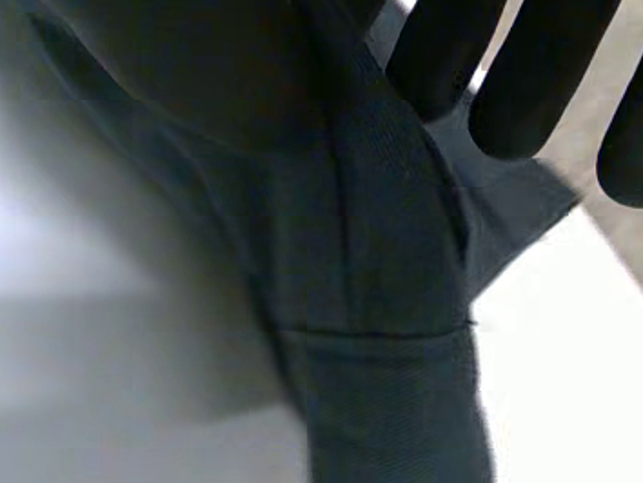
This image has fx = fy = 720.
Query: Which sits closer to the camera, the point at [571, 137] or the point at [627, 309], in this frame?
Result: the point at [627, 309]
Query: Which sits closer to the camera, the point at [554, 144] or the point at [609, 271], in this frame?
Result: the point at [609, 271]
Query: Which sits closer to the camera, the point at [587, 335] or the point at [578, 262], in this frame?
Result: the point at [587, 335]
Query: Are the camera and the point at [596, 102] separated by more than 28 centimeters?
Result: yes
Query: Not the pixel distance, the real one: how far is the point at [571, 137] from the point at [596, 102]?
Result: 3.7 centimeters
